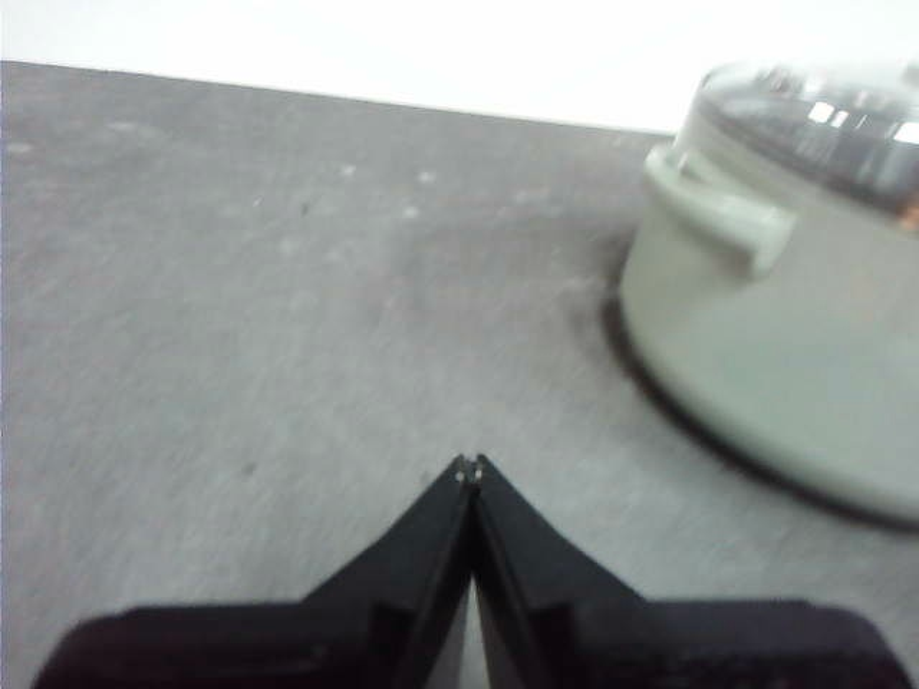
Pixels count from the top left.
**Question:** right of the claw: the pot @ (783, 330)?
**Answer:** yes

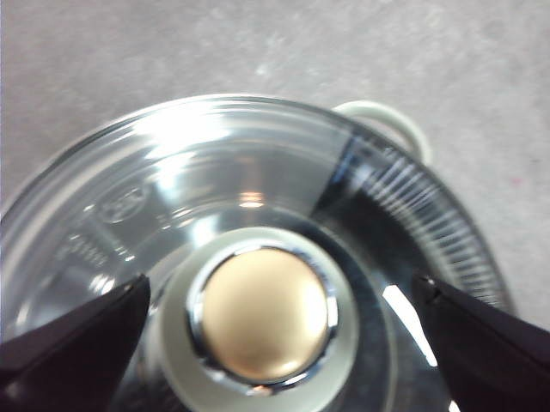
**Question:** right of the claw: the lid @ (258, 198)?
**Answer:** no

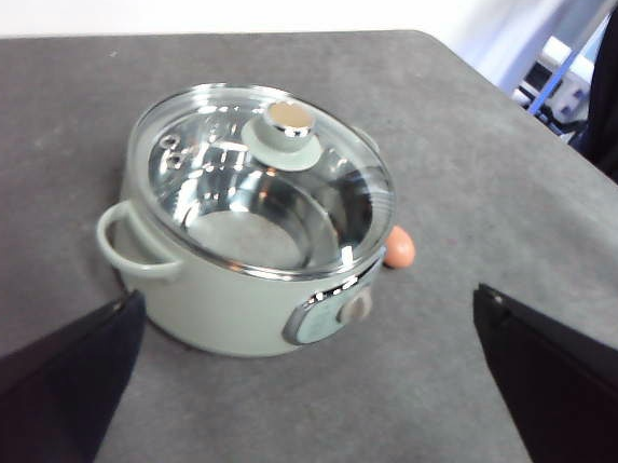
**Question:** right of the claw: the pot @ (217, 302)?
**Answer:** no

